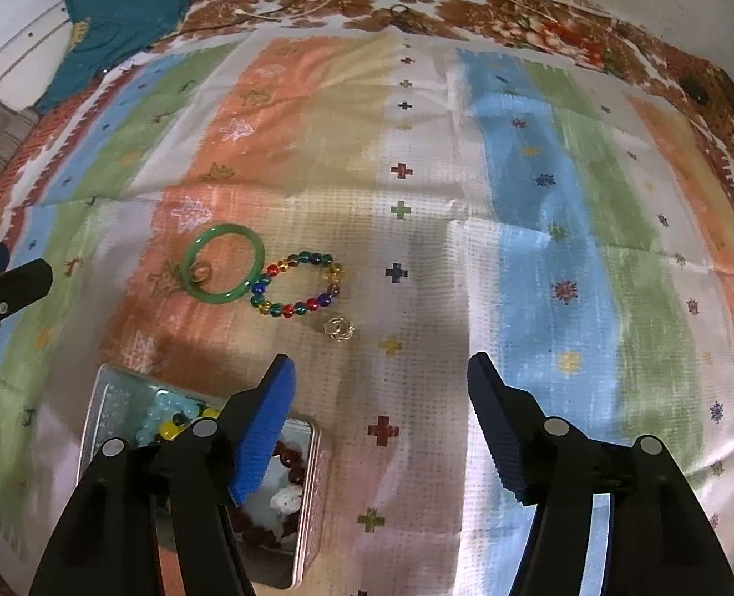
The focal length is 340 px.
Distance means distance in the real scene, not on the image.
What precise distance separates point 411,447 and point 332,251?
15.6cm

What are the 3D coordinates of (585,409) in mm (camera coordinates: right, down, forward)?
(159, 85, 206)

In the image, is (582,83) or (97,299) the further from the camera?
(582,83)

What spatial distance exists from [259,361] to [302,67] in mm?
399

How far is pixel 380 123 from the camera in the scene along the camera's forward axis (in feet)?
1.080

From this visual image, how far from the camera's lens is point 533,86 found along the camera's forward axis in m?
0.386

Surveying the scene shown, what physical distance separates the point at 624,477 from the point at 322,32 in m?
0.652

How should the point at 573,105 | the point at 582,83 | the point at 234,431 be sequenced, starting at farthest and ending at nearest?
1. the point at 582,83
2. the point at 573,105
3. the point at 234,431

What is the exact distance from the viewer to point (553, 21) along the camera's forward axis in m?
0.473

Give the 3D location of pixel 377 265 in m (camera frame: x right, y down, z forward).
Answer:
(0.008, -0.024, 0.258)

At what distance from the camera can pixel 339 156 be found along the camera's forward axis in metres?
0.309

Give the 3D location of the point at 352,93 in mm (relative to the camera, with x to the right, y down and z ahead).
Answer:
(-21, -247, 361)

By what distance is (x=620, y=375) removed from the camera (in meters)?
0.214

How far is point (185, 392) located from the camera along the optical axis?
0.551 ft

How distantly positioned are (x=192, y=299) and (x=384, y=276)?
0.155 meters

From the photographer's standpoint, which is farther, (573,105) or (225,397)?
(573,105)

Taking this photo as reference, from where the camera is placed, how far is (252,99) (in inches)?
14.20

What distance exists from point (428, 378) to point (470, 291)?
0.074 meters

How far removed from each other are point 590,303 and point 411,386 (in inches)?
6.46

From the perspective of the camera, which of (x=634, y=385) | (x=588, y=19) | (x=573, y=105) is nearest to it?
(x=634, y=385)

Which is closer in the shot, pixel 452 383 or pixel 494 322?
pixel 452 383

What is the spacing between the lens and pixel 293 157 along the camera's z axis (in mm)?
311

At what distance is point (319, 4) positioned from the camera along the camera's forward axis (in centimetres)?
50.4
